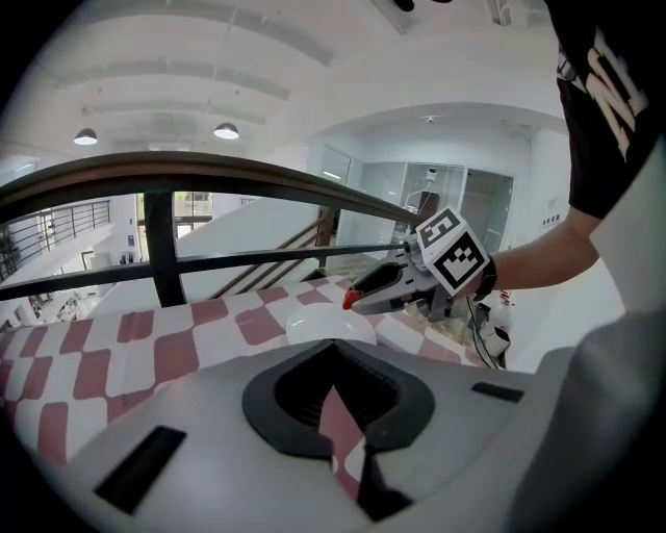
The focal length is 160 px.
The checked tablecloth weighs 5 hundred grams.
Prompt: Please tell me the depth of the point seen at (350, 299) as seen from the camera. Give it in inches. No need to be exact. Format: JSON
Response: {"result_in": 9}

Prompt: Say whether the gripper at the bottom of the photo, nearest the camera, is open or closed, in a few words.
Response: I can't tell for sure

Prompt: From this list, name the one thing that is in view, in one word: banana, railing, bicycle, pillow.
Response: Railing

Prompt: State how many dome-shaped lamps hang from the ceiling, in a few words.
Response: Two lamps

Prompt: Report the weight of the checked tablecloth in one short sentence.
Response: The checked tablecloth weighs 5 hundred grams.

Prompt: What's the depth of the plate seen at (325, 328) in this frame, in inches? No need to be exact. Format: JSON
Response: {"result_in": 10}

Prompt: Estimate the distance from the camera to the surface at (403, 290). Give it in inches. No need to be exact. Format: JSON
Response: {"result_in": 7}

